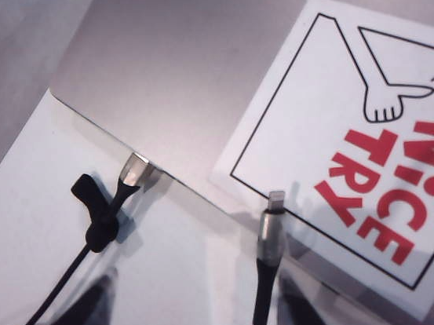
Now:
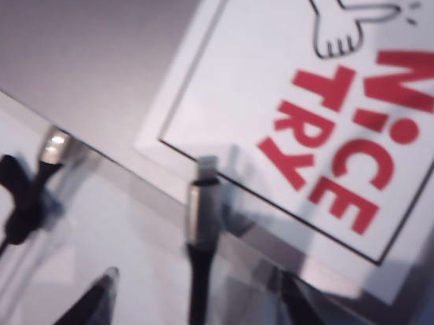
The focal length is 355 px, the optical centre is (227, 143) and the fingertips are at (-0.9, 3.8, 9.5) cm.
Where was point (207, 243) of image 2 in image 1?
[274, 260]
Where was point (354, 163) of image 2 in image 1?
[395, 208]
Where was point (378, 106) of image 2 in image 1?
[415, 164]
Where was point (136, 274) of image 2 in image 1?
[197, 284]
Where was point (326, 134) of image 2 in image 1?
[373, 183]
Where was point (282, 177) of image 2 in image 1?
[335, 215]
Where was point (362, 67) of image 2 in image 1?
[403, 133]
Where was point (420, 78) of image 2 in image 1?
out of view
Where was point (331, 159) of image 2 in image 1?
[376, 203]
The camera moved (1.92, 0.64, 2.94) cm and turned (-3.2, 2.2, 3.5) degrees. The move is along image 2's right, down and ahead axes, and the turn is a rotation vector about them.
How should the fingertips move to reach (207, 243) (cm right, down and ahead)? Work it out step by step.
Match in image 1: (274, 260)
Lens distortion: small
Without the rotation = (274, 260) rotated by (3.2, -2.2, -3.5) degrees = (266, 235)
Parallax in x = 266 - 207 = 59 px
Pixels from centre = 266 - 227 = 39 px
Depth = (focal length · move right - pixels from centre · move ahead) / parallax = (355 · 1.92 - 39 · 2.94) / 59 = (681.6 - 114.66) / 59 = 566.94 / 59 = 9.6 cm
Right of the camera = (x - centre x) · depth / focal length = (207 - 227) · 9.6 / 355 = -0.5 cm
Down from the camera = (y - centre y) · depth / focal length = (243 - 143) · 9.6 / 355 = 2.7 cm
Offset = (right, down, depth) - fingertips = (-0.5, 2.7, 9.6) - (-0.9, 3.8, 9.5) = (0.4, -1.1, 0.1) cm
Between the fingers? maybe
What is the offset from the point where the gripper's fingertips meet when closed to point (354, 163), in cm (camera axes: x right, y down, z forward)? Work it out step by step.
Match in image 1: (395, 208)
Lens distortion: small
Without the rotation = (395, 208) rotated by (3.2, -2.2, -3.5) degrees = (380, 177)
Parallax in x = 380 - 354 = 26 px
Pixels from centre = 380 - 227 = 153 px
Depth = (focal length · move right - pixels from centre · move ahead) / parallax = (355 · 1.92 - 153 · 2.94) / 26 = (681.6 - 449.82) / 26 = 231.78 / 26 = 8.9 cm
Right of the camera = (x - centre x) · depth / focal length = (354 - 227) · 8.9 / 355 = 3.2 cm
Down from the camera = (y - centre y) · depth / focal length = (163 - 143) · 8.9 / 355 = 0.5 cm
Offset = (right, down, depth) - fingertips = (3.2, 0.5, 8.9) - (-0.9, 3.8, 9.5) = (4.1, -3.3, -0.6) cm
Between the fingers? no
